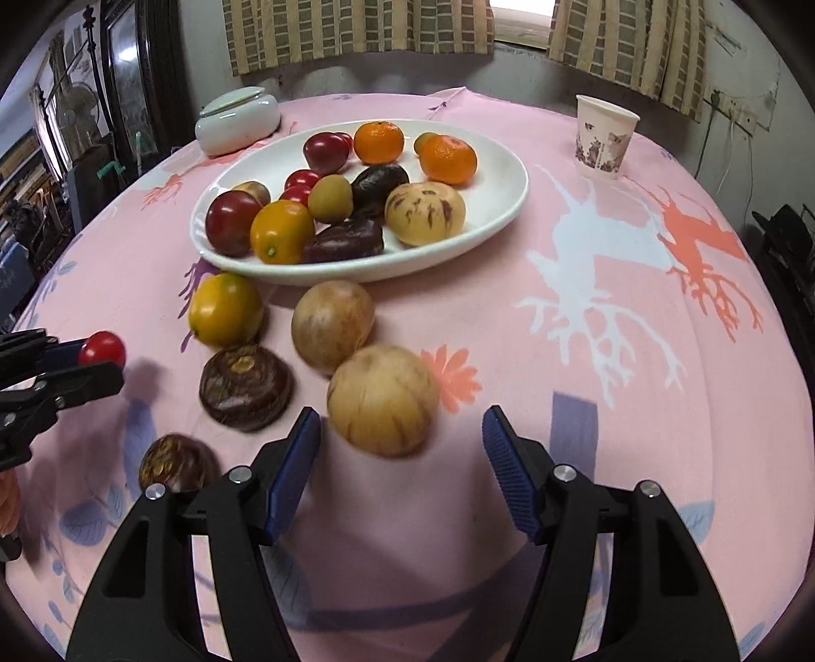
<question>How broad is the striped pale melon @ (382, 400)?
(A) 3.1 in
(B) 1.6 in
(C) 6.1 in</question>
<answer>(B)</answer>
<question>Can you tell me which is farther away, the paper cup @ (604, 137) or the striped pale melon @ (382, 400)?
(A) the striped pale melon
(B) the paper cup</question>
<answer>(B)</answer>
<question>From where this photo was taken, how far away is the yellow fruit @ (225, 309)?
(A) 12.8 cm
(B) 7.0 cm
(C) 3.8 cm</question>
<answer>(A)</answer>
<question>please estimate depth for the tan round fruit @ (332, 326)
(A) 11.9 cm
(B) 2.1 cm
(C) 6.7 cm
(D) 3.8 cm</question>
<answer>(A)</answer>
